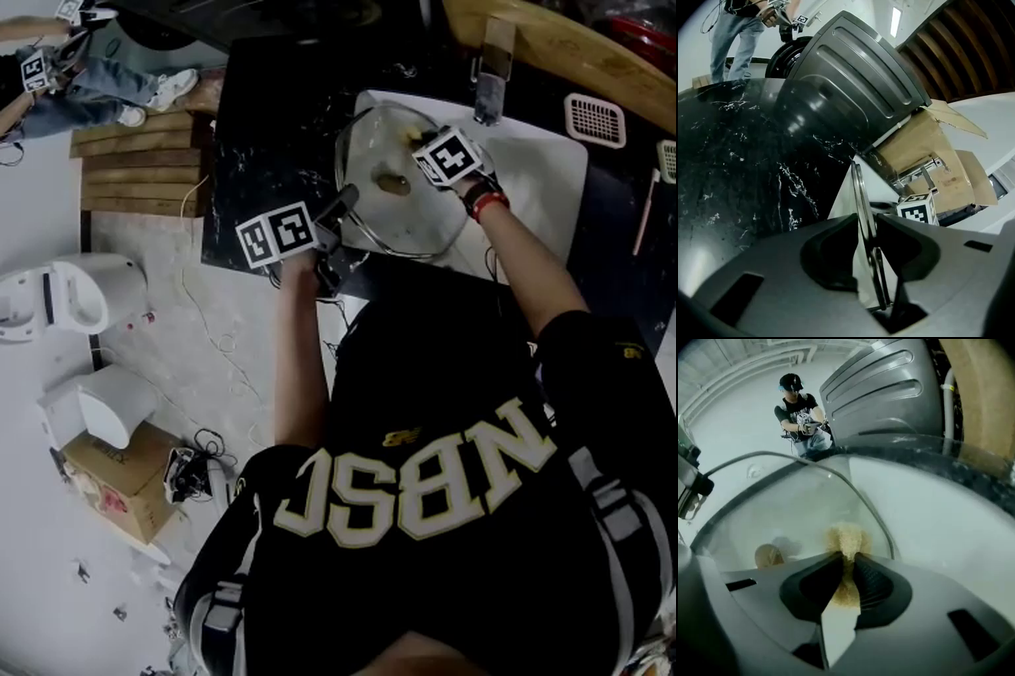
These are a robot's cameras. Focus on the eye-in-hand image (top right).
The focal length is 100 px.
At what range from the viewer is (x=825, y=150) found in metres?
0.182

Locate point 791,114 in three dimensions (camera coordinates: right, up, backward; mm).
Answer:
(-104, 98, -171)

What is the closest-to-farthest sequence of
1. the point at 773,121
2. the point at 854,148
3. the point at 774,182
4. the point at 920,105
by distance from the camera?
the point at 774,182
the point at 773,121
the point at 854,148
the point at 920,105

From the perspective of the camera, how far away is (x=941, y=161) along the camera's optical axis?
0.819 feet

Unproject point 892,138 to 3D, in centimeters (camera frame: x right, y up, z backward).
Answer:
(21.9, 14.8, -45.1)

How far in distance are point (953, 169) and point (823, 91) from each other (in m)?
0.614

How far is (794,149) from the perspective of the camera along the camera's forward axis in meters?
0.140

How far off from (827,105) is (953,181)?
0.570m

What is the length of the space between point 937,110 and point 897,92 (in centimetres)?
24.5

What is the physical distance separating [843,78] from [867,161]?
1.099 ft

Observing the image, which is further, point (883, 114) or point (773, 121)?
point (883, 114)

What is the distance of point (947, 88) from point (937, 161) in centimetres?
191.4

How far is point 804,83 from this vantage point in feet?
0.874

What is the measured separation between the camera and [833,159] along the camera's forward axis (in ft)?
0.604

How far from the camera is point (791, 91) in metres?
0.203

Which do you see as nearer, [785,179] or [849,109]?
[785,179]

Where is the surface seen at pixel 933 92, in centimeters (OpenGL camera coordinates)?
(147.5, 135.7, -113.3)

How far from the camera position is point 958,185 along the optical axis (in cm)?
28.7

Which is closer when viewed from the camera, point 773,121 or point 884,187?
point 773,121

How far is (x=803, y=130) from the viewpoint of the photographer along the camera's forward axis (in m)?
0.171

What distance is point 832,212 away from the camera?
132 mm

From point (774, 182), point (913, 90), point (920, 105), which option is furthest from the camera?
point (920, 105)

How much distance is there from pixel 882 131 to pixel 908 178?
0.244 m
